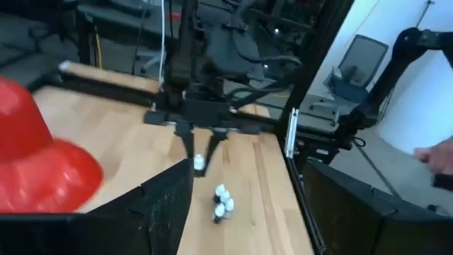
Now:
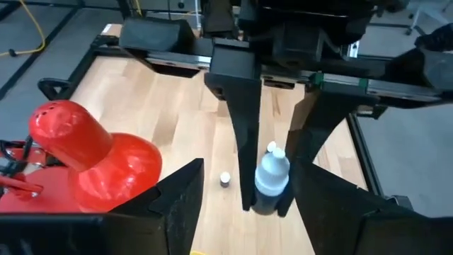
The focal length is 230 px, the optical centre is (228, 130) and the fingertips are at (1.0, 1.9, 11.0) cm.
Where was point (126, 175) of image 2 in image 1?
[57, 185]
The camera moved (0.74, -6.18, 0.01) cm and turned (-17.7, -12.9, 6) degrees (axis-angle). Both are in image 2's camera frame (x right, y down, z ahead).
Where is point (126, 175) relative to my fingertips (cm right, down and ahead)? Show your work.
In image 1: (57, 185)
Lens distortion: small
Corrected for the turn = (57, 185) rotated by (17.7, 12.9, -6) degrees = (133, 123)
Parallax in y = 123 − 175 = -52 px
Pixels from centre = 123 − 130 = -7 px
Depth = (focal length × move down − pixels from centre × move ahead) ÷ parallax = (230 × (-6.18) − (-7) × 0.01) ÷ (-52) = (-1421.4 − (-0.07)) ÷ (-52) = -1421.33 ÷ (-52) = 27.3 cm
Right of the camera = (x − centre x) × depth ÷ focal length = (126 − 228) × 27.3 ÷ 230 = -12.1 cm
Down from the camera = (y − centre y) × depth ÷ focal length = (175 − 130) × 27.3 ÷ 230 = 5.3 cm
From the fingertips = (right, down, depth) − fingertips = (-12.1, 5.3, 27.3) − (1.0, 1.9, 11.0) = (-13.1, 3.4, 16.3) cm
Between the fingers? no
